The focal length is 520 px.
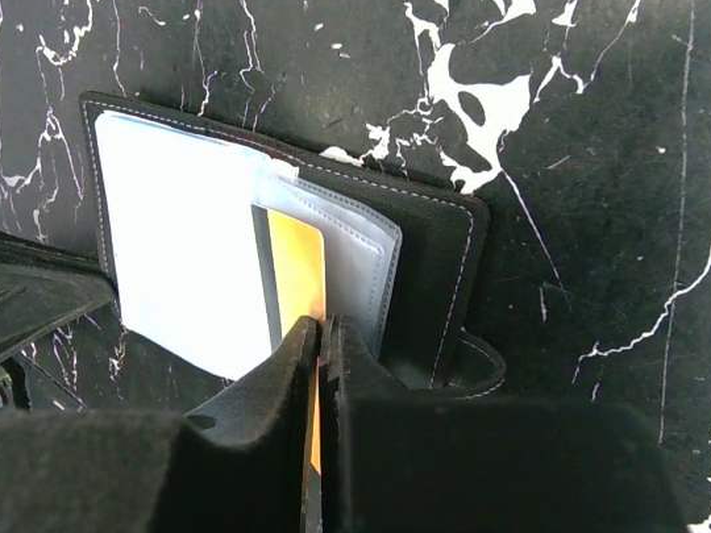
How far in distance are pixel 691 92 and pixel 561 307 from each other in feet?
0.189

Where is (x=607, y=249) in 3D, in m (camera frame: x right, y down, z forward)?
(0.061, -0.004, 0.126)

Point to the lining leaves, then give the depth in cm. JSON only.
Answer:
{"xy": [350, 254], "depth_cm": 14.3}

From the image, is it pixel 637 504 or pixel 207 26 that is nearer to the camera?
pixel 637 504

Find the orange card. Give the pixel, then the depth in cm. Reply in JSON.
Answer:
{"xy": [295, 267], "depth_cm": 15.7}

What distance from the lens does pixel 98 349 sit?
27.7 cm

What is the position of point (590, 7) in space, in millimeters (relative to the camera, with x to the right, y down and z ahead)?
(50, -56, 110)

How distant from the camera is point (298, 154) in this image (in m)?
0.156

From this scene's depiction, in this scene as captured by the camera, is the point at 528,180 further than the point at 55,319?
No

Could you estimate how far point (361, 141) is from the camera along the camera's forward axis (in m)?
0.150

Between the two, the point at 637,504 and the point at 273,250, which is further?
the point at 273,250

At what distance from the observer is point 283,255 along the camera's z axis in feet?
0.527

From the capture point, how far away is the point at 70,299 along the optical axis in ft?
0.716

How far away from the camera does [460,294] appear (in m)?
0.144

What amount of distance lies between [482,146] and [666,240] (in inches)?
1.90

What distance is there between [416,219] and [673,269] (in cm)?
6.3

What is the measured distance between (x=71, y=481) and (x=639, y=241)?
125 mm

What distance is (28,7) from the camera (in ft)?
0.683

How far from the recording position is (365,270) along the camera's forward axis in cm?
14.1
